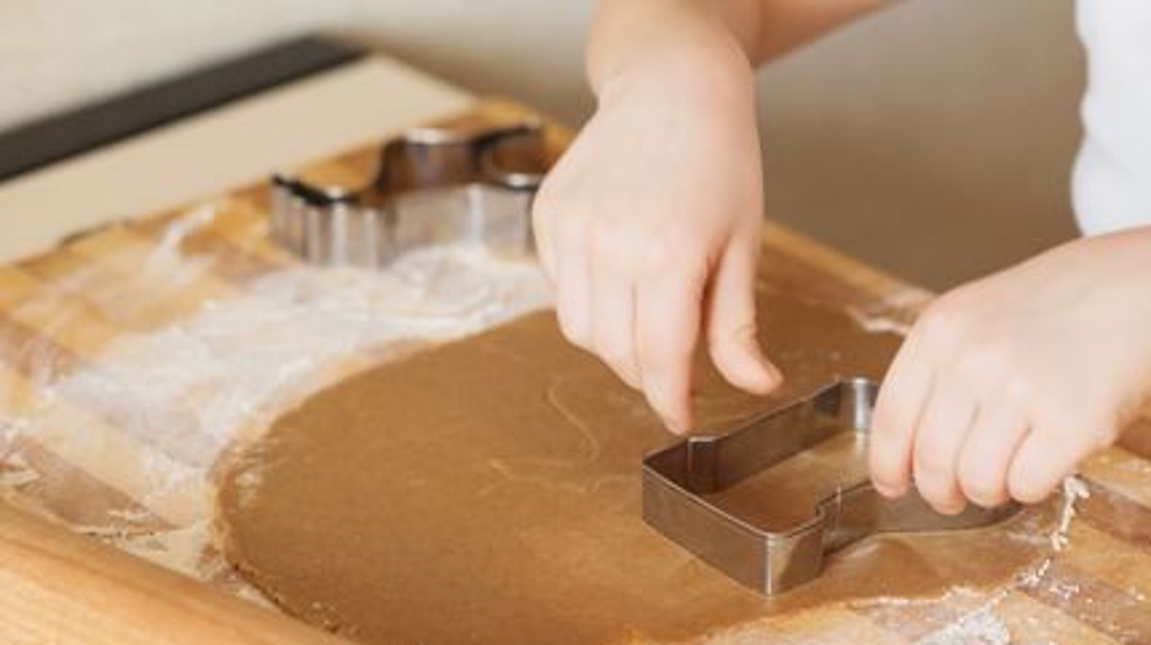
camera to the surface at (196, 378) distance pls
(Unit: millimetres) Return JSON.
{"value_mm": 1035}
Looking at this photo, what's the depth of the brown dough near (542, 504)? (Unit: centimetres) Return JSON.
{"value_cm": 96.8}
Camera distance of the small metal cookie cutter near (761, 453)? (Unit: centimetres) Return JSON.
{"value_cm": 99.2}
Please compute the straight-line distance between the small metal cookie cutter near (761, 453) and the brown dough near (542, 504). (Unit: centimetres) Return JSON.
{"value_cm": 6.8}
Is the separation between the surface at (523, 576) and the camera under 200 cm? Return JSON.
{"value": true}
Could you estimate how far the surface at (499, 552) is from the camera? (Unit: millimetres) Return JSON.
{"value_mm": 946}
